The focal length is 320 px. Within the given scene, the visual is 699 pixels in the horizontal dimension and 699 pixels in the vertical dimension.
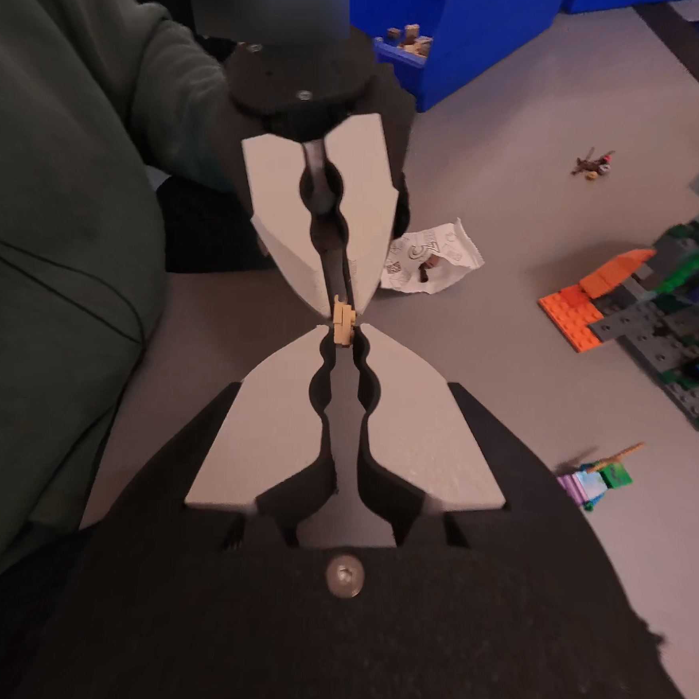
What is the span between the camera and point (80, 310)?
0.636 feet

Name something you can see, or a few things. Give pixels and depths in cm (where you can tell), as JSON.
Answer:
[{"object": "crumpled white paper bag", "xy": [430, 257]}, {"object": "grey tabletop", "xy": [500, 382], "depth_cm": 22.3}]

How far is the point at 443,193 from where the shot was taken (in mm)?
311

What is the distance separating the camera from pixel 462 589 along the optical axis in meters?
0.048

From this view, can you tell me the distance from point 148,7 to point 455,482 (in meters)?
0.437

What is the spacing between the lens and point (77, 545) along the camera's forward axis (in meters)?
0.174

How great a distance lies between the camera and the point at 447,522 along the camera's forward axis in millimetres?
62

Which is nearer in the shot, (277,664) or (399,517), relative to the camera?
(277,664)

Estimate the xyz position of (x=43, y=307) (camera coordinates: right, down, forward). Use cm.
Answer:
(-17.2, -2.4, 17.8)

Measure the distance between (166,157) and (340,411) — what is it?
11.67 inches

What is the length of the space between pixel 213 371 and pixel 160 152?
23.3 centimetres

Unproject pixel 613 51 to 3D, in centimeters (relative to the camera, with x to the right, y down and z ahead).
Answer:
(32.9, -37.2, 40.7)

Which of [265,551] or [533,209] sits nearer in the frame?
[265,551]

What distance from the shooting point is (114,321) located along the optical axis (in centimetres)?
21.1

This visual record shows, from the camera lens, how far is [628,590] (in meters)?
0.169

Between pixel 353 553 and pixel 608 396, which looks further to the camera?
pixel 608 396

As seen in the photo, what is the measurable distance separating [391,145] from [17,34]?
232 mm

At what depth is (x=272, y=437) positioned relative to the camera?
77 mm
